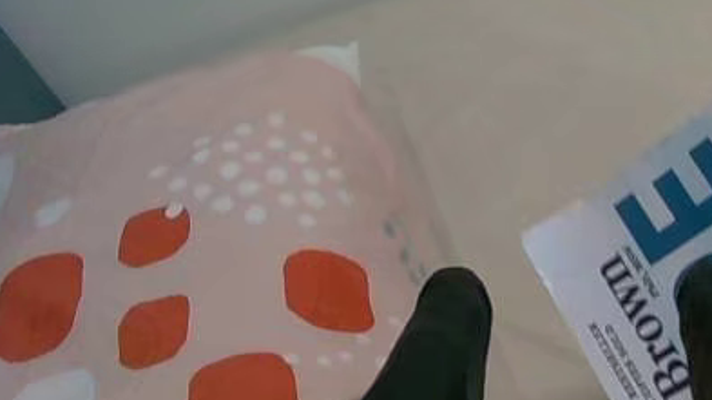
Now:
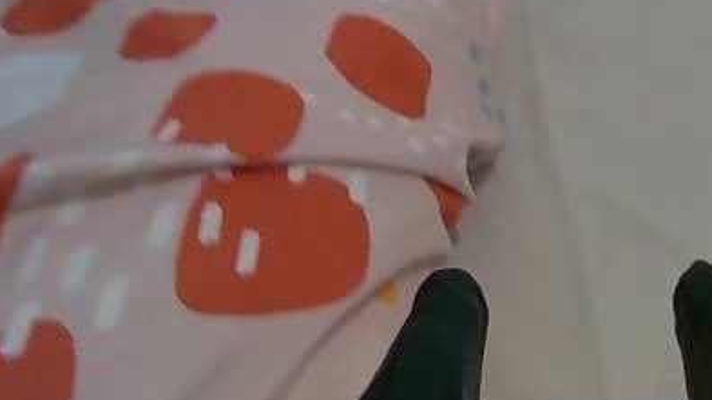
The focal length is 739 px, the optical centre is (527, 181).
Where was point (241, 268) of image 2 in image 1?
out of view
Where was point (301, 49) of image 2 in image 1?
[268, 309]
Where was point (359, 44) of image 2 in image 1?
[309, 283]
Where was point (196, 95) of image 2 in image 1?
[209, 393]
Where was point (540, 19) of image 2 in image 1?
[421, 140]
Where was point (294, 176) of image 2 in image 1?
out of view
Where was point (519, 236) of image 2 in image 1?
hidden
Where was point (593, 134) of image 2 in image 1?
[498, 261]
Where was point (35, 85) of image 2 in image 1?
out of view
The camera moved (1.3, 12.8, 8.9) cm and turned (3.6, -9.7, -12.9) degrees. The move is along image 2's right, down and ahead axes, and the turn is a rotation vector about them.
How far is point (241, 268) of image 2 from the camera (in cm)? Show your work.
Same point in image 1: out of view, so can't triangulate
Estimated depth: about 23.7 cm
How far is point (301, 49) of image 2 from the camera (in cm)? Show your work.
Same point in image 1: (268, 309)
Lens distortion: small
With the camera's turn undone = (268, 309) rotated by (-3.6, 9.7, 12.9) degrees = (373, 305)
Parallax in y = 305 - 49 = 256 px
Pixels from centre = 305 - 181 = 124 px
Depth = (focal length * move down - pixels from centre * move ahead) / parallax = (739 * 12.8 - 124 * 8.9) / 256 = (9459.2 - 1103.6) / 256 = 8355.6 / 256 = 32.6 cm
